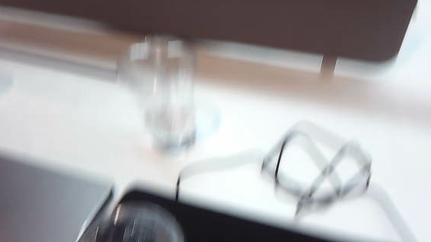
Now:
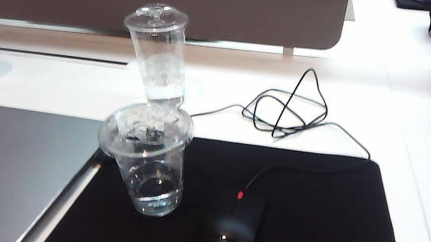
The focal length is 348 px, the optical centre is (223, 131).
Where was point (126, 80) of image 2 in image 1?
[132, 104]
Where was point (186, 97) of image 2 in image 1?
[199, 135]
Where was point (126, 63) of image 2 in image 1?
hidden
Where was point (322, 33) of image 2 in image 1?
[374, 49]
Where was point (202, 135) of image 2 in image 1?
[211, 203]
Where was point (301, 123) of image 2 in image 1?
[335, 189]
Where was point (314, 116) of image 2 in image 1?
[352, 178]
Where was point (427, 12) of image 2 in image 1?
out of view
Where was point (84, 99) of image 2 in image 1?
[83, 133]
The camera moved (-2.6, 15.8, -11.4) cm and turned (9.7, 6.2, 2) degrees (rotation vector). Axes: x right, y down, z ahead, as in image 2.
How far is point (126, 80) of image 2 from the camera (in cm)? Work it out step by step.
Match in image 1: (132, 104)
Lens distortion: small
Corrected for the turn = (132, 104) rotated by (-9.7, -6.2, -2) degrees = (90, 167)
Shift in y = 167 - 80 = 87 px
Pixels from centre = 167 - 131 = 36 px
Depth = (focal length * move down - pixels from centre * move ahead) / shift = (348 * 15.8 - 36 * (-11.4)) / 87 = (5498.4 - (-410.4)) / 87 = 5908.8 / 87 = 67.9 cm
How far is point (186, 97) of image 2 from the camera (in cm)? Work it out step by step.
Match in image 1: (199, 135)
Lens distortion: small
Corrected for the turn = (199, 135) rotated by (-9.7, -6.2, -2) degrees = (161, 197)
Shift in y = 197 - 97 = 100 px
Pixels from centre = 197 - 131 = 66 px
Depth = (focal length * move down - pixels from centre * move ahead) / shift = (348 * 15.8 - 66 * (-11.4)) / 100 = (5498.4 - (-752.4)) / 100 = 6250.8 / 100 = 62.5 cm
